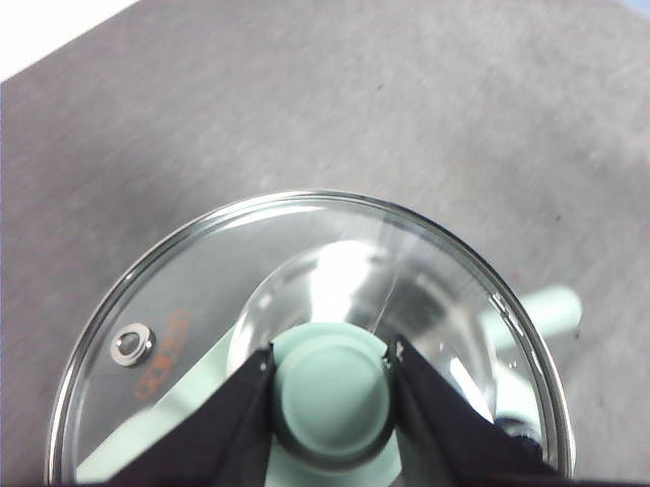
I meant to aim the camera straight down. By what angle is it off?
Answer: 24°
